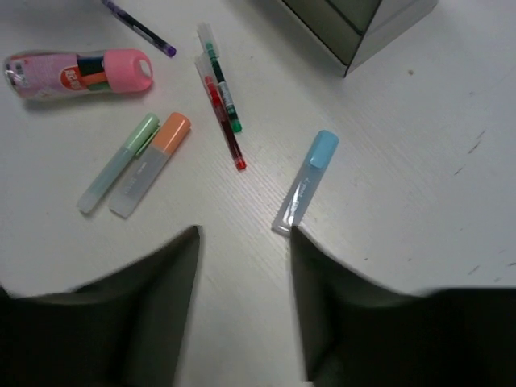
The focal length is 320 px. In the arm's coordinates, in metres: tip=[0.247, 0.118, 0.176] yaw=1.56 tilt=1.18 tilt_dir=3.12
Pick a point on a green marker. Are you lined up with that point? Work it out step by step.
Green marker: pixel (205, 32)
Spot straight below the gripper: (243, 263)
Offset right in the image ≈ -0.052 m
Offset up in the image ≈ 0.259 m
Image right, in the arm's axes = (cos(yaw), sin(yaw)) = (cos(1.56), sin(1.56)) = (0.011, 1.000)
Image up, in the arm's axes = (-sin(yaw), cos(yaw)) = (-1.000, 0.011)
Move = offset right · image right + offset up · image up = -0.052 · (0.011, 1.000) + 0.259 · (-1.000, 0.011) = (-0.260, -0.049) m
Goal = tip + move = (0.247, 0.118) + (-0.260, -0.049) = (-0.013, 0.069) m
Length of the move = √((-0.260)² + (-0.049)²) = 0.265 m
Lined up (within 0.02 m)? 0.265 ≥ 0.02, so no
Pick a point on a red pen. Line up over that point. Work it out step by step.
Red pen: pixel (203, 64)
Spot straight below the gripper: (243, 263)
Offset right in the image ≈ -0.051 m
Offset up in the image ≈ 0.217 m
Image right, in the arm's axes = (cos(yaw), sin(yaw)) = (cos(1.56), sin(1.56)) = (0.011, 1.000)
Image up, in the arm's axes = (-sin(yaw), cos(yaw)) = (-1.000, 0.011)
Move = offset right · image right + offset up · image up = -0.051 · (0.011, 1.000) + 0.217 · (-1.000, 0.011) = (-0.218, -0.049) m
Goal = tip + move = (0.247, 0.118) + (-0.218, -0.049) = (0.029, 0.069) m
Length of the move = √((-0.218)² + (-0.049)²) = 0.223 m
Lined up before moving (within 0.02 m)? 0.223 ≥ 0.02, so no
